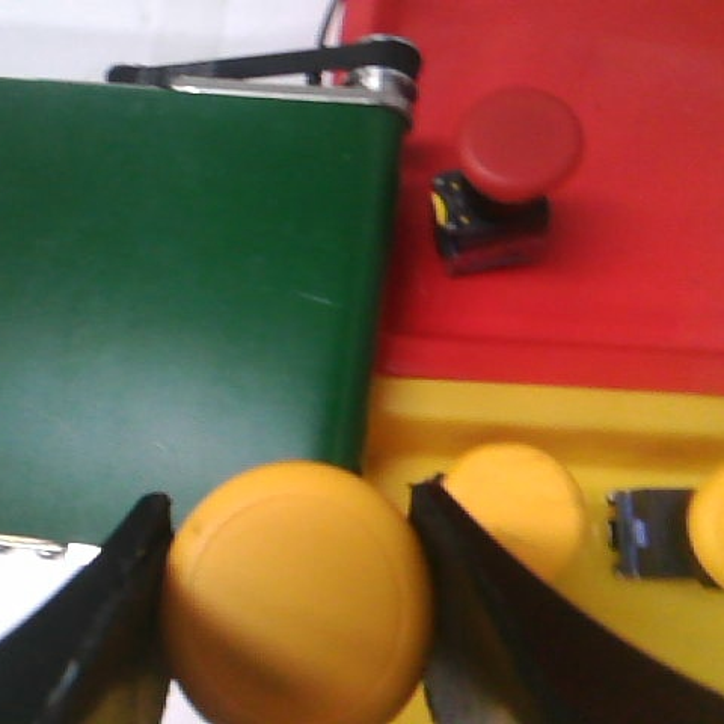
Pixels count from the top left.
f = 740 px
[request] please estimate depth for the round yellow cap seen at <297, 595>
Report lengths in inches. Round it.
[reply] 4 in
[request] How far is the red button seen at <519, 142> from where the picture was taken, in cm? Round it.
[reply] 22 cm
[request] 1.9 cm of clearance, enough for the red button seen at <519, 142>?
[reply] No
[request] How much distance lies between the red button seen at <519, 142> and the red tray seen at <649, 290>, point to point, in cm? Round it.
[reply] 10 cm
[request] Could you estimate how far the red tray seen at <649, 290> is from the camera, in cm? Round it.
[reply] 29 cm
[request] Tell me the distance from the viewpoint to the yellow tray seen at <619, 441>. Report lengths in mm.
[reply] 252 mm
